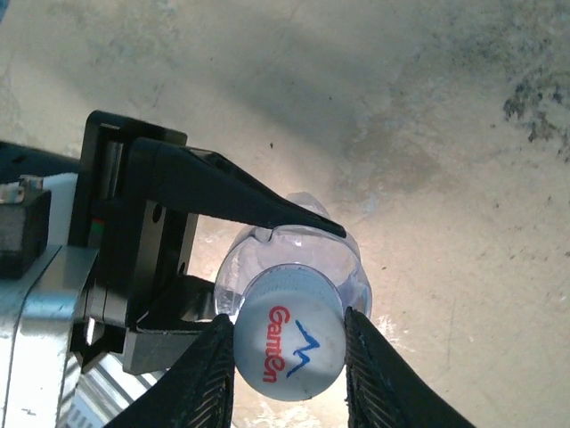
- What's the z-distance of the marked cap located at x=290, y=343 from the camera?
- approx. 9.0 cm
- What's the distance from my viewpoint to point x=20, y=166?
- approx. 14.1 cm
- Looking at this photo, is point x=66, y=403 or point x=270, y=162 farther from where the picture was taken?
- point x=270, y=162
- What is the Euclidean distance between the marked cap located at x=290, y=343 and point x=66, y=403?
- approx. 5.3 cm
